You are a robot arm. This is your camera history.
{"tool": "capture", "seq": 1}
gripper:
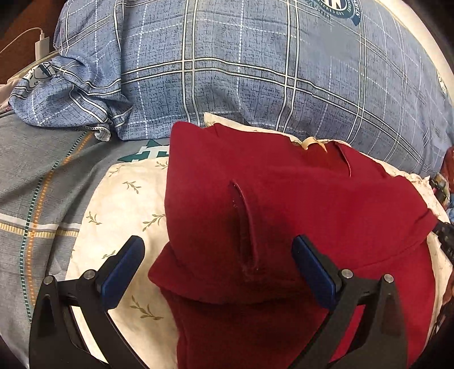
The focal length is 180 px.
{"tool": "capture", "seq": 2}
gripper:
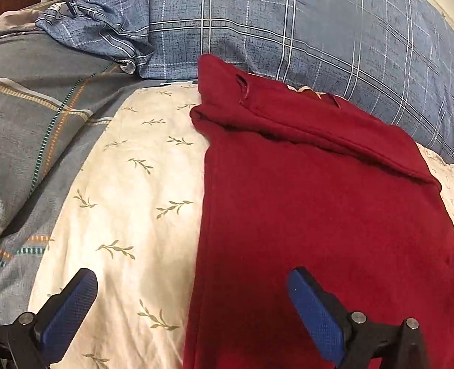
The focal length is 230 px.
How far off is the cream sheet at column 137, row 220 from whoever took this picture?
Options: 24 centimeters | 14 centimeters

14 centimeters

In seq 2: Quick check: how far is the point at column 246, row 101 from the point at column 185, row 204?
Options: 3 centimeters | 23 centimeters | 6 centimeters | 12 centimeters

12 centimeters

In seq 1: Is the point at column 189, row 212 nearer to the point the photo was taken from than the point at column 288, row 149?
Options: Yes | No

Yes

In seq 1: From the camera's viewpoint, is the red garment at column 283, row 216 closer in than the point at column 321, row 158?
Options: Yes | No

Yes

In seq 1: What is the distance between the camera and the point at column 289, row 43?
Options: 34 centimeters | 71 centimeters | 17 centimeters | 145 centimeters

17 centimeters

